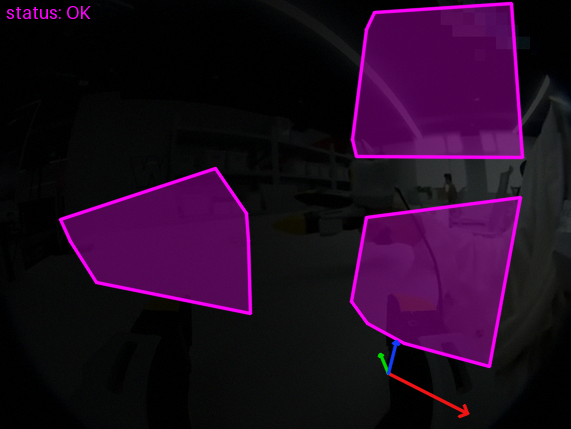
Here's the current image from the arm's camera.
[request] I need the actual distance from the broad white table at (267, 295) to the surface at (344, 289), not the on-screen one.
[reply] 102 millimetres
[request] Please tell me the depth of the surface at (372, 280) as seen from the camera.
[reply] 245 millimetres
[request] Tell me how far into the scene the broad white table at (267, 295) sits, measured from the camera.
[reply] 225 millimetres
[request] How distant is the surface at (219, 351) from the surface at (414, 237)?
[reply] 309 millimetres
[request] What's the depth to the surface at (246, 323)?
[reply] 165 millimetres
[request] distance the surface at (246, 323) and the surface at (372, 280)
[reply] 185 millimetres
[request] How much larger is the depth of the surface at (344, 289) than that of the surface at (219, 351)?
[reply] 111 millimetres
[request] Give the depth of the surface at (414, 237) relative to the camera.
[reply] 259 millimetres
